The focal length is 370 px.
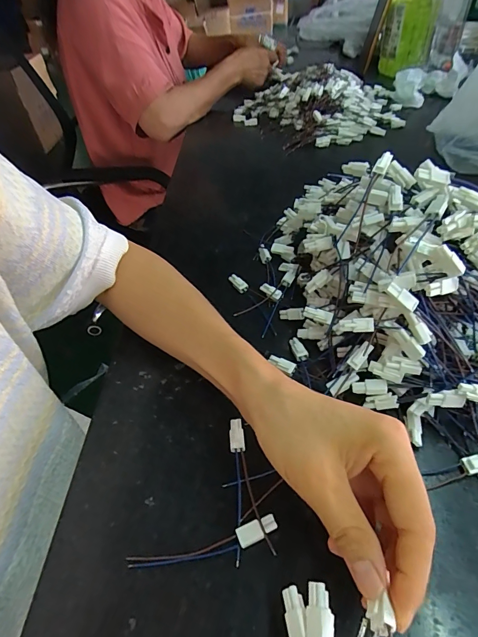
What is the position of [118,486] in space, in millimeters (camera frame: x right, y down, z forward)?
(-87, 121, 267)

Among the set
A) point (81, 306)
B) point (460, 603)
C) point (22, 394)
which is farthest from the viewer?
point (81, 306)

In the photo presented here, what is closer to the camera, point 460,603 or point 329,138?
point 460,603

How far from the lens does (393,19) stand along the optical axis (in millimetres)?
858

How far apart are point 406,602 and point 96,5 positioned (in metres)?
0.98

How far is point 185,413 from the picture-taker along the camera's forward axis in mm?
302

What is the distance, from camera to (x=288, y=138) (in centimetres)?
68.1

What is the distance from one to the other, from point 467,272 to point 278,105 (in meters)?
0.66

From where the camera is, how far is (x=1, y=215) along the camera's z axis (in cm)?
24.0

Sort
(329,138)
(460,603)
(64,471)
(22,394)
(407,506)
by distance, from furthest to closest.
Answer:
1. (329,138)
2. (64,471)
3. (22,394)
4. (460,603)
5. (407,506)

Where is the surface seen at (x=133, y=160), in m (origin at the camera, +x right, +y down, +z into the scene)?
(-0.259, -0.390, 0.913)

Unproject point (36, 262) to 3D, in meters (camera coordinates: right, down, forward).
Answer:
(-0.149, -0.041, 0.272)

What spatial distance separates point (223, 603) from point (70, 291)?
242 millimetres

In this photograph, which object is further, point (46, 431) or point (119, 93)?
point (119, 93)

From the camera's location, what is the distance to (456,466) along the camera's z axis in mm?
254

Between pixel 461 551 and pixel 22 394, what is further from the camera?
pixel 22 394

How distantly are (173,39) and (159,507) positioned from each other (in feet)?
3.85

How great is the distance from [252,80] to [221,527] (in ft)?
3.07

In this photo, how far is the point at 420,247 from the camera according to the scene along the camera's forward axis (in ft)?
0.84

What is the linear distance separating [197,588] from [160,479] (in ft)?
0.24

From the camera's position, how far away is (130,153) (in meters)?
0.91

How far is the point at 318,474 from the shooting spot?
0.590 feet

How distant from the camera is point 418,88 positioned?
29.51 inches
